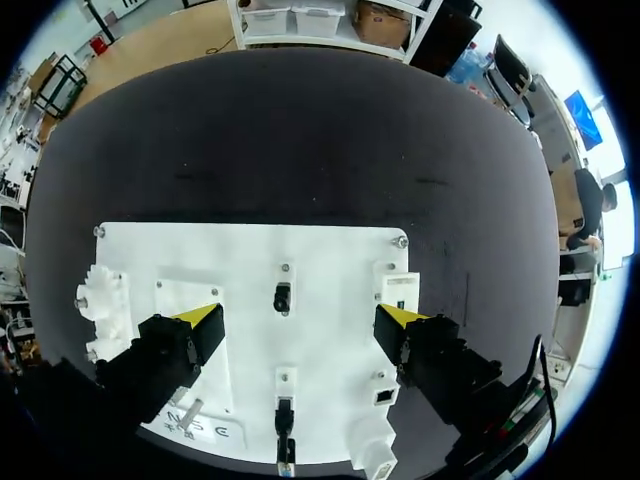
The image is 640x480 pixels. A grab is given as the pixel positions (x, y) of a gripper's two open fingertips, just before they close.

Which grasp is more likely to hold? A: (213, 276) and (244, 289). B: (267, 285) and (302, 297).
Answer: B

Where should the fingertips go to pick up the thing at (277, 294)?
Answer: [[260, 288], [306, 293]]

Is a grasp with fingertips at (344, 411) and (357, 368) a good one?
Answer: No

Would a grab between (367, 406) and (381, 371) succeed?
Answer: Yes

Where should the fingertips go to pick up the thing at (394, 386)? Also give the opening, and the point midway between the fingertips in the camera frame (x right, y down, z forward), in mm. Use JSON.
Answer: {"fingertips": [[355, 392], [403, 385]], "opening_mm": 45, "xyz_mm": [61, 131, 135]}

